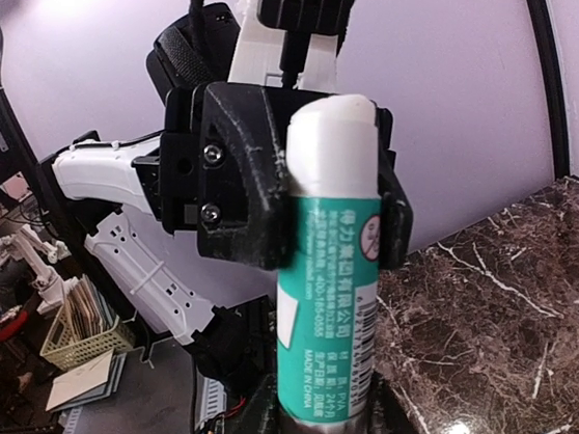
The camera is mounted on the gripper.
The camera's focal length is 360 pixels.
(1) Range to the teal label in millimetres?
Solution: 68 mm.
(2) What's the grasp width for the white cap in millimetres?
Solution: 19 mm.
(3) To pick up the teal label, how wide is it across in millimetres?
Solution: 20 mm.
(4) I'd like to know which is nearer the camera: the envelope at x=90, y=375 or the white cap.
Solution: The white cap.
